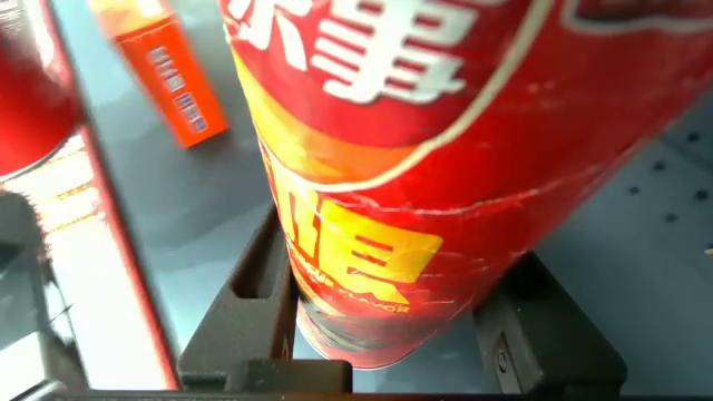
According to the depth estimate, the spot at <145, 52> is 22.5 cm from the camera.
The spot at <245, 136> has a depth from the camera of 29.4 cm.
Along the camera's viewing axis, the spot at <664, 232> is 21.1 cm out.
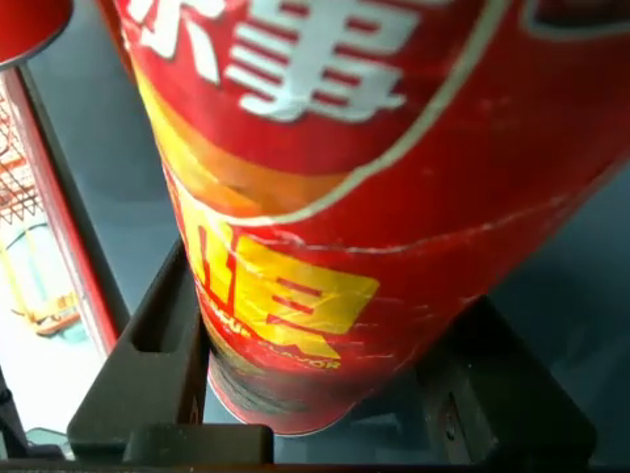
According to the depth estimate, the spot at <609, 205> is 24.1 cm from the camera.
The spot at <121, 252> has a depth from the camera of 20.3 cm.
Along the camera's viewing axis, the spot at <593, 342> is 20.3 cm out.
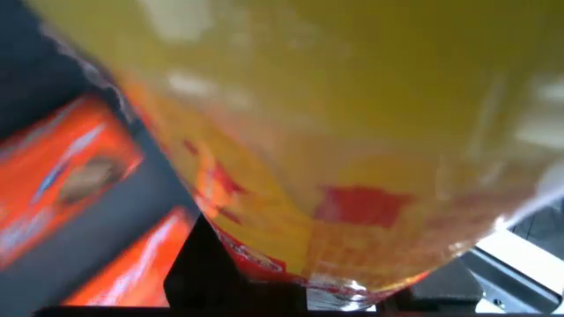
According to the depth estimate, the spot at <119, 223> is 31.1 cm from the camera.
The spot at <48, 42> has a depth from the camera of 26.5 cm.
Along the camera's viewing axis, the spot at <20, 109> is 27.6 cm out.
